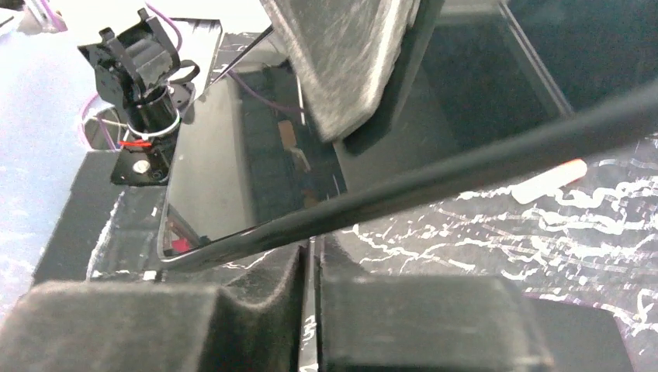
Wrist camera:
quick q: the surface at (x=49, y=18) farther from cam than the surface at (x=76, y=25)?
Yes.
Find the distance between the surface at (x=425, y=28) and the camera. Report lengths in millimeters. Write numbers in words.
Sixty-nine millimetres.
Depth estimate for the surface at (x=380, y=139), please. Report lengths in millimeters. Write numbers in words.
Sixty-eight millimetres.
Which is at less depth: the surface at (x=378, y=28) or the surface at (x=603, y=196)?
The surface at (x=378, y=28).
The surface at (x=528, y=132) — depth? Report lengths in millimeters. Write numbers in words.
Forty-eight millimetres.
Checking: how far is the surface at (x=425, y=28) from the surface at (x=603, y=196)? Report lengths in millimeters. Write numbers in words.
Four hundred ninety-nine millimetres.
